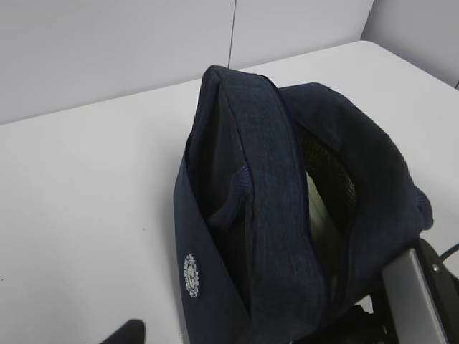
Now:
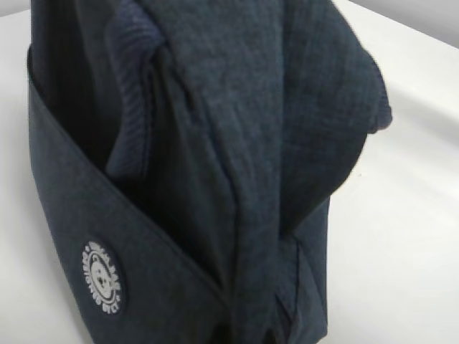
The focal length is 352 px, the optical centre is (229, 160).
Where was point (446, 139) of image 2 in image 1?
out of view
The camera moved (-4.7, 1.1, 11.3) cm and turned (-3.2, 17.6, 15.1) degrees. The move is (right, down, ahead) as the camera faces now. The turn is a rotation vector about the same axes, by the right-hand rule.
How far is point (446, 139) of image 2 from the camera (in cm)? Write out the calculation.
In image 1: out of view, so can't triangulate
Depth ≈ 26.3 cm
